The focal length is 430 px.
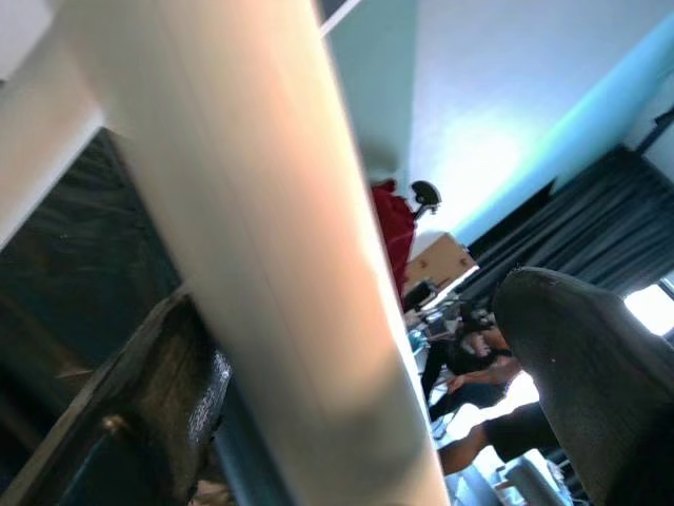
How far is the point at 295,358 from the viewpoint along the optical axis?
71mm

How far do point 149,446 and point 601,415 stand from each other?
69 mm

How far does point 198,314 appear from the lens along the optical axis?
0.233 feet

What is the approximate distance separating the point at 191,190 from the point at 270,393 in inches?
1.47

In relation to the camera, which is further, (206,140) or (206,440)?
(206,440)

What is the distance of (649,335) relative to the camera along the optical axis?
65 mm

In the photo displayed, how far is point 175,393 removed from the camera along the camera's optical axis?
6.6 cm

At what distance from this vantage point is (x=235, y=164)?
60 millimetres

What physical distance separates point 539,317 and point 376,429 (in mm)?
38

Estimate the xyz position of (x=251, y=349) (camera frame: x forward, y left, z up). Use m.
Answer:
(0.072, 0.015, -0.016)

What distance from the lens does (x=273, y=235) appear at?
0.064 metres

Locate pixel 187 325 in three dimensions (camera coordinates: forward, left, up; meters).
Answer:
(0.068, 0.024, -0.012)

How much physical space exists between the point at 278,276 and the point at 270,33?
0.035 metres

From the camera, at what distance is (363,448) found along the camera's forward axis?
81 millimetres

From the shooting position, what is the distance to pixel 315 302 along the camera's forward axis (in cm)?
6.8

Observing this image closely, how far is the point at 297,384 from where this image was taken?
0.073 m

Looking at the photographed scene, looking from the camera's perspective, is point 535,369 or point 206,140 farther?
point 535,369

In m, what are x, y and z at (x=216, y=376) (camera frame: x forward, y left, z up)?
(0.076, 0.022, -0.022)

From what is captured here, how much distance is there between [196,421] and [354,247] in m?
0.040

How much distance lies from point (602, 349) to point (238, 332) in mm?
58
